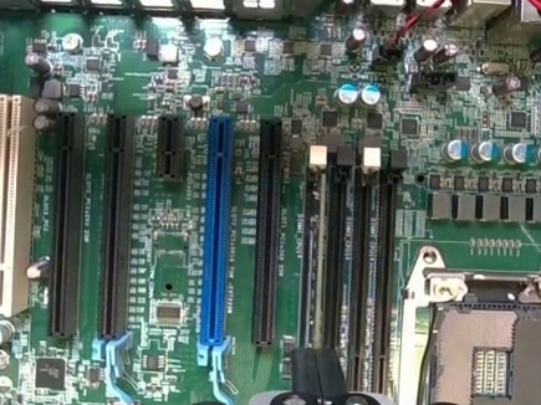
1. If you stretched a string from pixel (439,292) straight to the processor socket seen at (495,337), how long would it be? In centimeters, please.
3.2
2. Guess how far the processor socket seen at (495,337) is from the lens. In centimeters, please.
20.5
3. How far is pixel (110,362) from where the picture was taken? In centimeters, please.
19.2
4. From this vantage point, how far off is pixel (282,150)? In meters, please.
0.203
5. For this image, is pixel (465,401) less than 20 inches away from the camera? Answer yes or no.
yes
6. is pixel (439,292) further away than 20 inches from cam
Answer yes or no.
no
